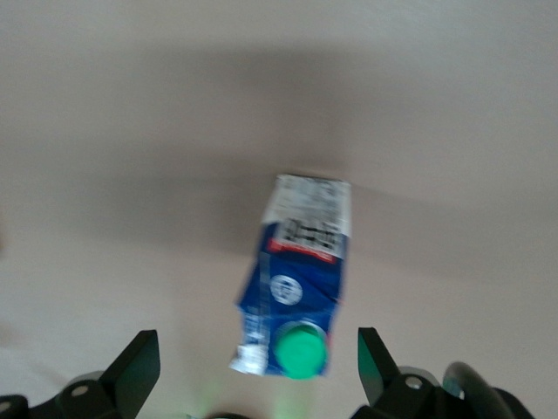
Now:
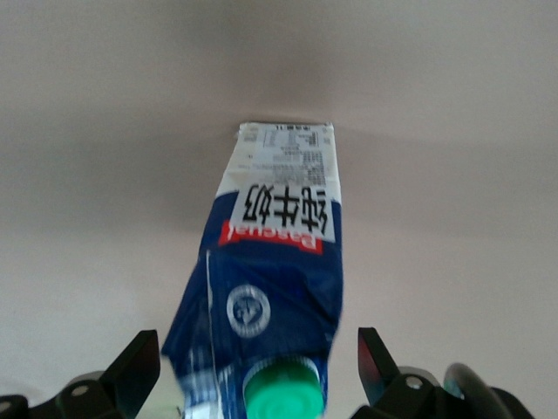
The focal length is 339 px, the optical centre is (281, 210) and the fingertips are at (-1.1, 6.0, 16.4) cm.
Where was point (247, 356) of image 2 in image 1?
[283, 316]
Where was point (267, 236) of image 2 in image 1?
[298, 249]
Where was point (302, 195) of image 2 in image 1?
[322, 228]
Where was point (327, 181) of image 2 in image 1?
[339, 220]
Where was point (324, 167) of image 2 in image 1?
[338, 211]
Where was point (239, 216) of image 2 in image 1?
[280, 236]
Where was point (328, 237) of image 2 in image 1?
[337, 255]
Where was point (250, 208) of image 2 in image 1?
[288, 232]
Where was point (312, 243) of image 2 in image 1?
[326, 256]
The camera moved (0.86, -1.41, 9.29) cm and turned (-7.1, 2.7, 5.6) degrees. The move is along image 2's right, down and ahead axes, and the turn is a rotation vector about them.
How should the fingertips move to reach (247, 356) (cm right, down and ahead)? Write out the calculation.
Match in image 1: (283, 316)
Lens distortion: small
Without the rotation = (283, 316) rotated by (7.1, -2.7, -5.6) degrees = (275, 272)
Shift in y = 272 - 356 = -84 px
Pixels from centre = 272 - 210 = 62 px
Depth = (focal length * move down - pixels from centre * move ahead) / shift = (339 * (-1.41) - 62 * 9.29) / (-84) = (-477.99 - 575.98) / (-84) = -1053.97 / (-84) = 12.5 cm
Right of the camera = (x - centre x) * depth / focal length = (247 - 281) * 12.5 / 339 = -1.3 cm
Down from the camera = (y - centre y) * depth / focal length = (356 - 210) * 12.5 / 339 = 5.4 cm
Offset = (right, down, depth) - fingertips = (-1.3, 5.4, 12.5) - (-1.1, 6.0, 16.4) = (-0.2, -0.6, -3.9) cm
Is that point where the fingertips would close? maybe
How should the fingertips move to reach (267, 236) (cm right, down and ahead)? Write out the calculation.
Match in image 1: (298, 249)
Lens distortion: small
Without the rotation = (298, 249) rotated by (7.1, -2.7, -5.6) degrees = (284, 206)
Shift in y = 206 - 236 = -30 px
Pixels from centre = 206 - 210 = -4 px
Depth = (focal length * move down - pixels from centre * move ahead) / shift = (339 * (-1.41) - (-4) * 9.29) / (-30) = (-477.99 - (-37.16)) / (-30) = -440.83 / (-30) = 14.7 cm
Right of the camera = (x - centre x) * depth / focal length = (267 - 281) * 14.7 / 339 = -0.6 cm
Down from the camera = (y - centre y) * depth / focal length = (236 - 210) * 14.7 / 339 = 1.1 cm
Offset = (right, down, depth) - fingertips = (-0.6, 1.1, 14.7) - (-1.1, 6.0, 16.4) = (0.5, -4.9, -1.7) cm
Is that point where the fingertips would close? no
